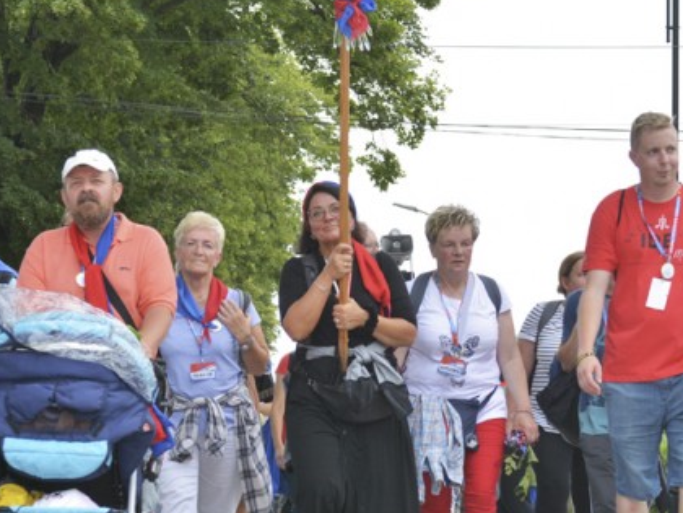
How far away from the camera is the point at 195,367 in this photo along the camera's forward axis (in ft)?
35.6

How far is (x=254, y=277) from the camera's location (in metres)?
46.4

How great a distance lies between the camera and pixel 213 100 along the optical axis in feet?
106

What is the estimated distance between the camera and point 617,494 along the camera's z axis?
33.6 ft

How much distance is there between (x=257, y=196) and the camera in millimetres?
37554

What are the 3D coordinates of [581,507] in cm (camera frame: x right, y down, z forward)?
(144, 151, 1284)

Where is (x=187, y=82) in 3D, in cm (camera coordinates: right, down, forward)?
(-227, -257, 3183)

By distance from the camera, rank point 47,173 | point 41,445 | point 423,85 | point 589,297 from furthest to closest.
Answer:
point 423,85, point 47,173, point 589,297, point 41,445

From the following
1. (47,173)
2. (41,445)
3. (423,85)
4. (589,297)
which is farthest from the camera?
(423,85)

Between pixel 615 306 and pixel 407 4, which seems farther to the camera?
pixel 407 4

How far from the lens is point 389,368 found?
33.3ft

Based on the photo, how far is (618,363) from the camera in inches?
391

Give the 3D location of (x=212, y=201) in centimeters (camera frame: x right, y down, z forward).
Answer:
(-195, -83, 3240)

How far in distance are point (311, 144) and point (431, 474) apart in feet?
101

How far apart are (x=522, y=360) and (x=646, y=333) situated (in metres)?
2.08

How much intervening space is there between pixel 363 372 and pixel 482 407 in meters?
0.77

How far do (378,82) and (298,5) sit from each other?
3446mm

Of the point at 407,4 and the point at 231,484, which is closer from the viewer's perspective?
the point at 231,484

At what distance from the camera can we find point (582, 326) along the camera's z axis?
9805 mm

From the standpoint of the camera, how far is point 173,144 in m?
32.2

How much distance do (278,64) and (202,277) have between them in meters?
31.8

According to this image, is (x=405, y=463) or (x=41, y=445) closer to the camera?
(x=41, y=445)

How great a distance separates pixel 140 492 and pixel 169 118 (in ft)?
76.6
